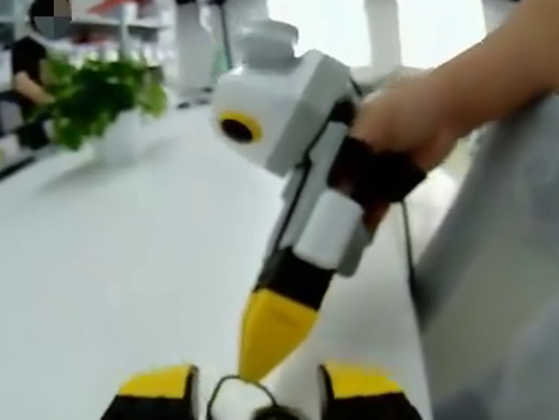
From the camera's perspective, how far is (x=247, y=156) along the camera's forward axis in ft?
0.666

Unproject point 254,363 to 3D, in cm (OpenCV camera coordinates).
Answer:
(-1.1, 7.3, 13.8)

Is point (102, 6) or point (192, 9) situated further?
point (192, 9)

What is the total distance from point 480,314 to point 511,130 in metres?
0.141

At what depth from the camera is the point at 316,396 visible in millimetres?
170

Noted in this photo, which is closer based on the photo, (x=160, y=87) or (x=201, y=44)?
(x=160, y=87)

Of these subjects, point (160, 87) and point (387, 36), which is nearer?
point (160, 87)

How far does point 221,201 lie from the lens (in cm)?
44.9

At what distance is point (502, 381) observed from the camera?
5.75 inches

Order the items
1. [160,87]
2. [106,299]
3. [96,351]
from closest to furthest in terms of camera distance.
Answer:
1. [96,351]
2. [106,299]
3. [160,87]

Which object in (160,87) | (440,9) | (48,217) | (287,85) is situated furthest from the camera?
(440,9)

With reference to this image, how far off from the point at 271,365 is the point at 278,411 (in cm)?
3.3

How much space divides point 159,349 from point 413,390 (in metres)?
0.180

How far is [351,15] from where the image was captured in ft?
13.854

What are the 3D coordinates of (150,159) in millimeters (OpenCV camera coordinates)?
(-314, -126, 726)

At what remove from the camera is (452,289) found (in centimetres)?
23.1

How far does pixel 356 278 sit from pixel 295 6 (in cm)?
520.7

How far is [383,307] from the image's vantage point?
0.236 meters

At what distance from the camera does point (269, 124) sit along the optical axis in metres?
0.170

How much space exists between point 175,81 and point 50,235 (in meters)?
4.297

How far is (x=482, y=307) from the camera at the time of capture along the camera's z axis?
0.195 meters

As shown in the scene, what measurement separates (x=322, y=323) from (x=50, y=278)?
302mm

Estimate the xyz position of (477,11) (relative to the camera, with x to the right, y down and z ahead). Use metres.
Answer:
(3.288, -3.201, 3.658)
